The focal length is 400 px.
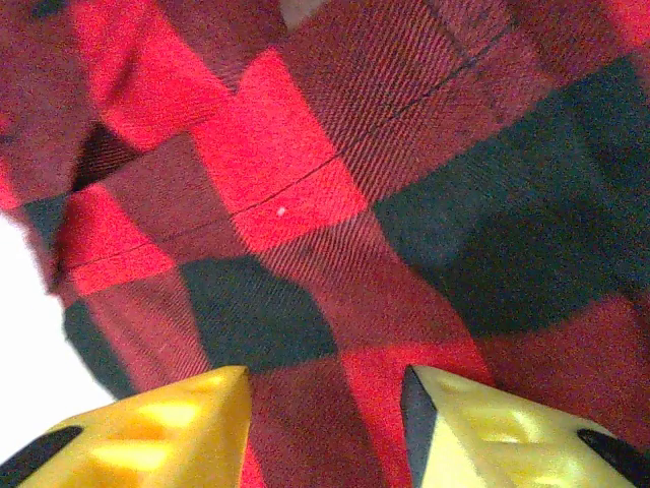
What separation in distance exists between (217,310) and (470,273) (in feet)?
0.25

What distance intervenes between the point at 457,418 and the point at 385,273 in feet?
0.14

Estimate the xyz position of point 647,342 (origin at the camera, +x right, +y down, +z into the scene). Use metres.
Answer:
(0.068, 0.021, 0.083)

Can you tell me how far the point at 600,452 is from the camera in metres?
0.06

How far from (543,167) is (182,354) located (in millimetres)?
117

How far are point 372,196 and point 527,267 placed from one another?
3.8 cm

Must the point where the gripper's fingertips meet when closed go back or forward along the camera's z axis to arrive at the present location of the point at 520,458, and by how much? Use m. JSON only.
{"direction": "back", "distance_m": 0.036}

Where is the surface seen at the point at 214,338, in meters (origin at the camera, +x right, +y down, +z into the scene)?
(-0.034, 0.030, 0.127)

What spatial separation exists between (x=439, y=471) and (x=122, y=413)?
5.7cm

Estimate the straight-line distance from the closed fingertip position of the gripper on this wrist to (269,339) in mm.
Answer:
32

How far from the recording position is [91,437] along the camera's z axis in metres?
0.06

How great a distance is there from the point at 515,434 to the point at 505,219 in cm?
4.3

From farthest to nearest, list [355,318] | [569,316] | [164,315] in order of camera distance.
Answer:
[164,315] > [355,318] > [569,316]

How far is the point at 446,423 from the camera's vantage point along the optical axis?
6.6cm

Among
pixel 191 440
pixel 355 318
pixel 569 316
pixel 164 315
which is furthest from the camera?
pixel 164 315

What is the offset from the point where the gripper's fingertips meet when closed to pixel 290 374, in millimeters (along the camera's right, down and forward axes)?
(-11, 5, 25)

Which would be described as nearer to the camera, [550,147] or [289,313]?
[550,147]

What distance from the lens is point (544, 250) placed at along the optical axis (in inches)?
3.41

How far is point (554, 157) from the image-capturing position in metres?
0.08

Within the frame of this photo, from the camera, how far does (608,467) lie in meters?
0.06

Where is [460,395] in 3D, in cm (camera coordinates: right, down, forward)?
(2.6, 2.9, 7.5)

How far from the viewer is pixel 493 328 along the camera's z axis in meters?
0.10

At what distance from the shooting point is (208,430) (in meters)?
0.07

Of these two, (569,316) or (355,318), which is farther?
(355,318)

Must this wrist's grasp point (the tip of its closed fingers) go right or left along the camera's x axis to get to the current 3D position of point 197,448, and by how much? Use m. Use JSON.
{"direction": "left", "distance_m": 0.021}

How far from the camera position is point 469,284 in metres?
0.09
